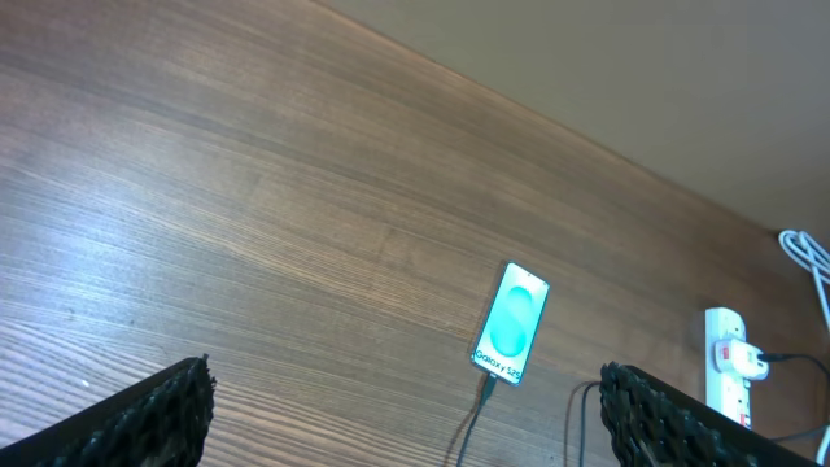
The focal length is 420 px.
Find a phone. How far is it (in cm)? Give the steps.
Location: (516, 306)
Edge pixels: (494, 374), (530, 272)
Span in the image = √((530 - 494)² + (374 - 272)²) = 108 px
Real span ≈ 14.4 cm
Depth = focal length · real span / span in the image = 420 · 14.4 / 108 = 56.0 cm
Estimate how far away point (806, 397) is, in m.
0.686
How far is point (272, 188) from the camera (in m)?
0.491
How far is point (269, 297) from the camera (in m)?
0.451
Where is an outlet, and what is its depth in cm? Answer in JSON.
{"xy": [728, 387], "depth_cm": 60.3}
